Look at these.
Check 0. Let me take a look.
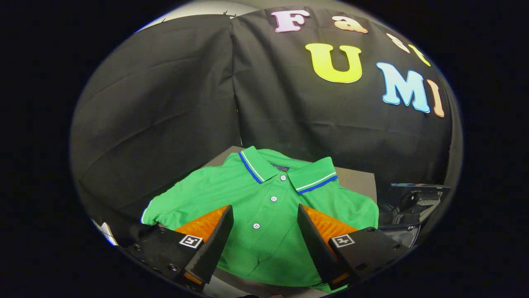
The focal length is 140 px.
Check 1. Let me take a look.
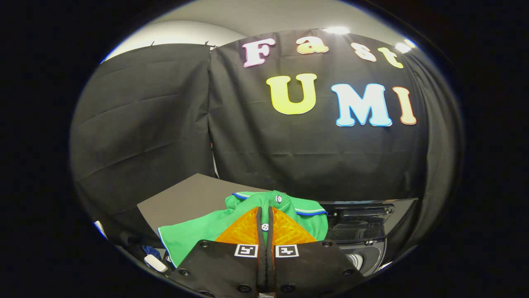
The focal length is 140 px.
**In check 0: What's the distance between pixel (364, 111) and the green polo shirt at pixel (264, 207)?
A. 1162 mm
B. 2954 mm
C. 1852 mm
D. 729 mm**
D

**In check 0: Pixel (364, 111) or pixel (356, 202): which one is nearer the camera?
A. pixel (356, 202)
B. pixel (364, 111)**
A

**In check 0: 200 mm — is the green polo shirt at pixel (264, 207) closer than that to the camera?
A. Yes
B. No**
A

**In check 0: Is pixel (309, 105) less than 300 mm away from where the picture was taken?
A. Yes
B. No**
B

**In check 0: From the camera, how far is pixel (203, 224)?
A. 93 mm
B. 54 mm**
A

